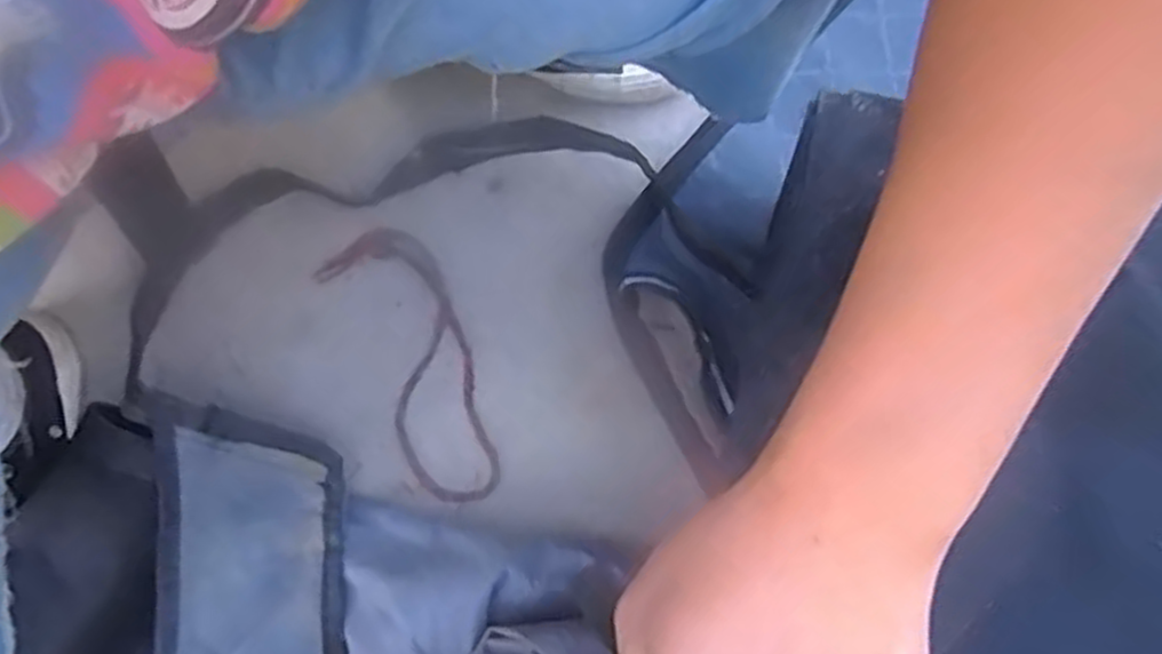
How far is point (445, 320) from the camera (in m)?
0.558
